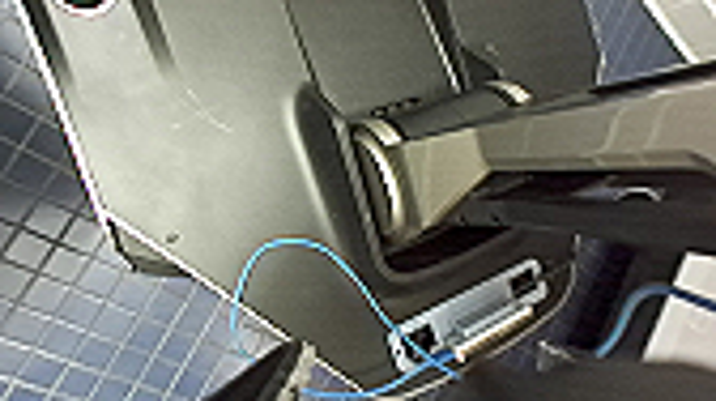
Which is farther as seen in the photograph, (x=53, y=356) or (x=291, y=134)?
(x=53, y=356)

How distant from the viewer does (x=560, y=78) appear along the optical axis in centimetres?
50.5

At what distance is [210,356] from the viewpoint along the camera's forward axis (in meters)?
0.678

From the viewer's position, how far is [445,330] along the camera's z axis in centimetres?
43.9

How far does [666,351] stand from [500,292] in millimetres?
552

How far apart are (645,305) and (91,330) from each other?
1.077 metres

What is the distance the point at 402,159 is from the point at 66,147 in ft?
1.767

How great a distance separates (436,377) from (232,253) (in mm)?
268

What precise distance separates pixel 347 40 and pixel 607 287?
869 mm

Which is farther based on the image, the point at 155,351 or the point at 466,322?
the point at 155,351

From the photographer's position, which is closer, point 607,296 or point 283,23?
point 283,23

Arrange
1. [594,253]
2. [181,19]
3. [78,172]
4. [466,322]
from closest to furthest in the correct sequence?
[181,19] → [466,322] → [78,172] → [594,253]

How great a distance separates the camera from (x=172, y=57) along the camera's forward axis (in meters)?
0.355

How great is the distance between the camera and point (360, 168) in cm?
37.5

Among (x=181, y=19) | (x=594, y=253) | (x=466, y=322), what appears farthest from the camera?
(x=594, y=253)

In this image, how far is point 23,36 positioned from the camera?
54.2 cm

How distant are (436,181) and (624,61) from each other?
0.993 m

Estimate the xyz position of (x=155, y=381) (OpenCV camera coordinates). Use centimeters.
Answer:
(-33.7, 29.2, 64.9)

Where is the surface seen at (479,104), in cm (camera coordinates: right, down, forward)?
(12.1, -10.2, 36.4)

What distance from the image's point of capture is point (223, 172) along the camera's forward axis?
0.366 meters

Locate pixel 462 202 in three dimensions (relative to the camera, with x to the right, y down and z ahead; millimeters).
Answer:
(81, -6, 284)

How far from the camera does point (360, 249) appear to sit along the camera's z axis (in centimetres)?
39.3

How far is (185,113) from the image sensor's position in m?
0.357
